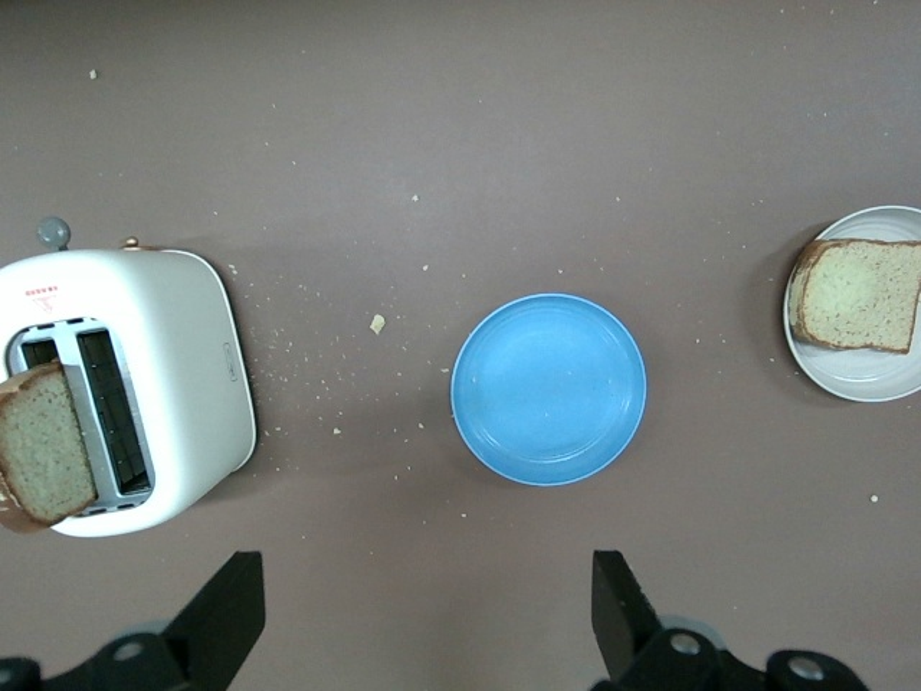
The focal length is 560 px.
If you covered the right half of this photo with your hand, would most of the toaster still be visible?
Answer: yes
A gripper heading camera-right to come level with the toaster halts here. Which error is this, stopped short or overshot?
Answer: overshot
